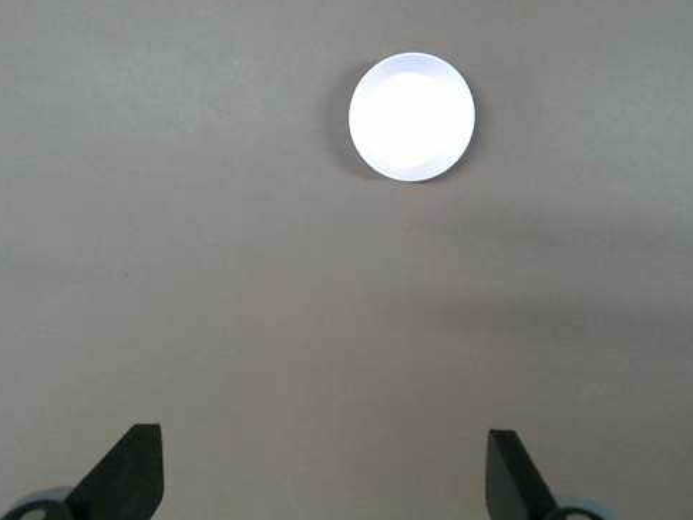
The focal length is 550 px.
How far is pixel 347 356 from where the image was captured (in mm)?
614

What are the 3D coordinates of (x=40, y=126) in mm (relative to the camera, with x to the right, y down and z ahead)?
(-322, -141, 582)

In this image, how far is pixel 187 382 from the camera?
62.9 centimetres

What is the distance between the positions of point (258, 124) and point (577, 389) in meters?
0.451

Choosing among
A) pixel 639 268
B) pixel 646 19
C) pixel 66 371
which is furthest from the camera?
pixel 66 371

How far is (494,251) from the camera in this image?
0.585 m

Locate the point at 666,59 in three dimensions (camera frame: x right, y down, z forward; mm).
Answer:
(322, -202, 539)

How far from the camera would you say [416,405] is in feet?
2.037

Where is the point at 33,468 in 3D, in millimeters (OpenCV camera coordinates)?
(-370, 246, 660)

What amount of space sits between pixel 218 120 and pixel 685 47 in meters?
0.478

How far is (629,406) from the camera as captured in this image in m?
0.608

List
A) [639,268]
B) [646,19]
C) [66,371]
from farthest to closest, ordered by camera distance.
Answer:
[66,371], [639,268], [646,19]

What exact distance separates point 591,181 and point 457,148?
0.495 ft

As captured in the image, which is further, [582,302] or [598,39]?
[582,302]

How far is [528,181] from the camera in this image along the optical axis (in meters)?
0.570

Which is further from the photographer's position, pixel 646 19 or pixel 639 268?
pixel 639 268

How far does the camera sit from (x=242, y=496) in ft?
2.146

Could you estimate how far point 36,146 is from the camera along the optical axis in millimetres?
587

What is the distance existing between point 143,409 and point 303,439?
7.39 inches

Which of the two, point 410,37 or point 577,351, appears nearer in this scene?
point 410,37

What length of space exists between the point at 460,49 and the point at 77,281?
1.569 ft

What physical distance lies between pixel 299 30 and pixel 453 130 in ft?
0.605

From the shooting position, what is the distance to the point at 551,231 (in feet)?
1.895
